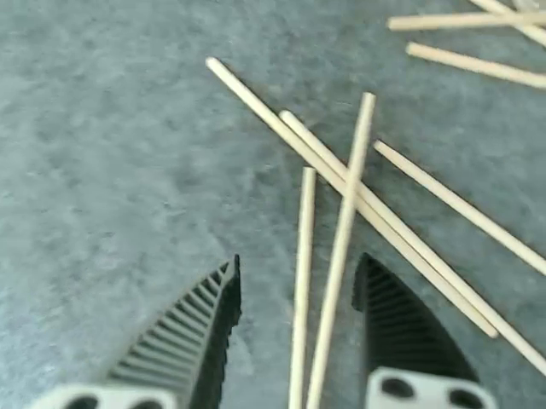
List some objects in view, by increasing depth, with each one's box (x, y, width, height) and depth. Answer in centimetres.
1. thin wooden stick: [290, 115, 256, 261]; 17.9 cm
2. thin wooden stick: [374, 141, 172, 134]; 18.2 cm
3. thin wooden stick: [280, 111, 218, 226]; 18.6 cm
4. thin wooden stick: [387, 12, 159, 19]; 18.8 cm
5. thin wooden stick: [406, 43, 140, 46]; 18.8 cm
6. thin wooden stick: [306, 94, 69, 315]; 18.9 cm
7. thin wooden stick: [289, 167, 27, 242]; 19.1 cm
8. thin wooden stick: [206, 57, 291, 280]; 19.1 cm

